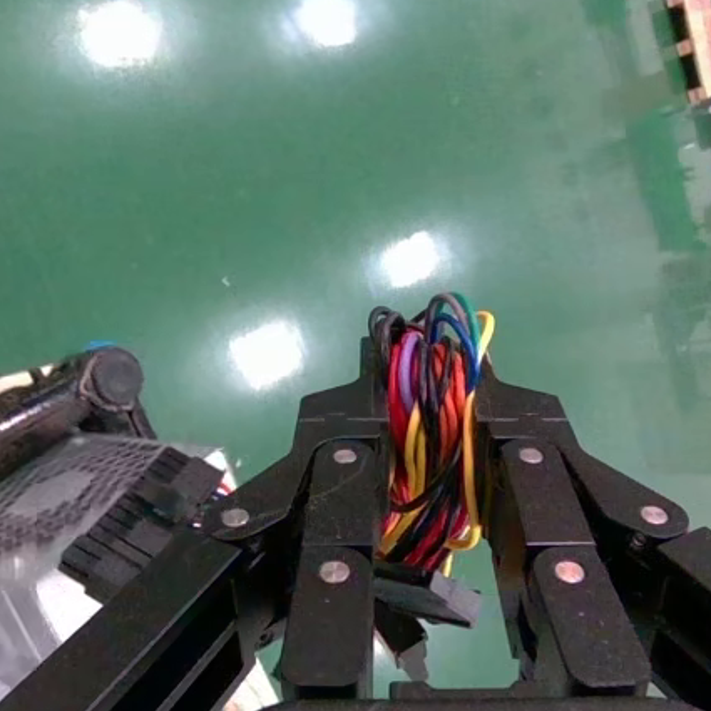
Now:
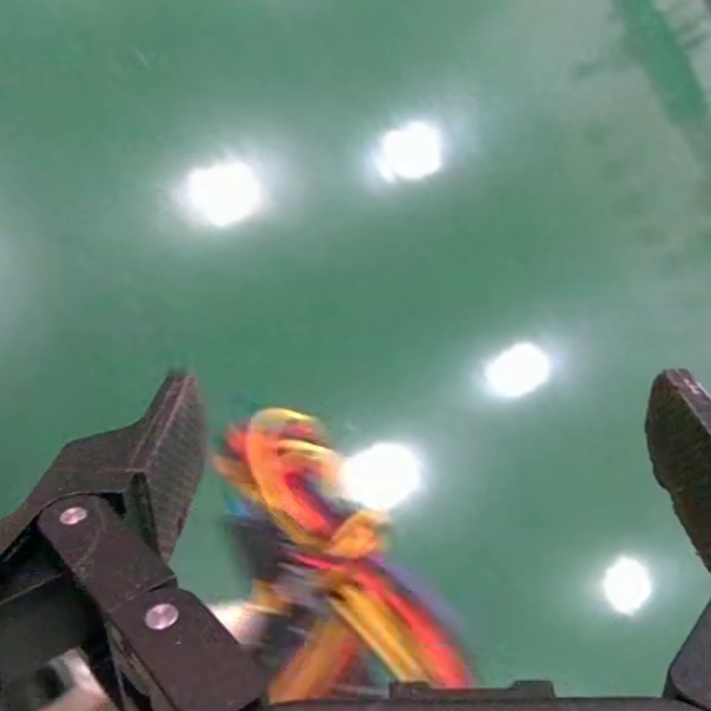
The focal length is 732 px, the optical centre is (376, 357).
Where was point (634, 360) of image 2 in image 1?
[523, 263]
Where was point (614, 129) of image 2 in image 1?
[529, 21]
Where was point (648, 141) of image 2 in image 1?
[561, 39]
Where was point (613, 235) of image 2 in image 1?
[514, 129]
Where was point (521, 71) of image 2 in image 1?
out of view
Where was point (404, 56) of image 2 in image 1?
out of view
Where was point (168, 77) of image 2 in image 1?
out of view
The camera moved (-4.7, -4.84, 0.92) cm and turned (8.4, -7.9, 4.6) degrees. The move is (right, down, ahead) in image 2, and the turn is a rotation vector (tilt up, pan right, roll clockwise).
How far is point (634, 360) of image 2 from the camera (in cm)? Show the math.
In image 1: (523, 263)
Lens distortion: small
With the camera's turn undone = (523, 263) rotated by (-8.4, 7.9, -4.6) degrees = (626, 353)
Disparity in x = 626 − 634 = -8 px, too small to triangulate
Depth ≈ 266.5 cm
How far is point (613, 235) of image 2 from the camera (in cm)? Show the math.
In image 1: (514, 129)
Lens distortion: small
With the camera's turn undone = (514, 129) rotated by (-8.4, 7.9, -4.6) degrees = (600, 223)
Disparity in x = 600 − 613 = -13 px
Pixels from centre = 600 − 376 = 224 px
Depth = (focal length × move right − pixels from centre × move ahead) / disparity = (732 × (-4.7) − 224 × 0.92) / (-13) = (-3440.4 − 206.08) / (-13) = -3646.48 / (-13) = 280.5 cm
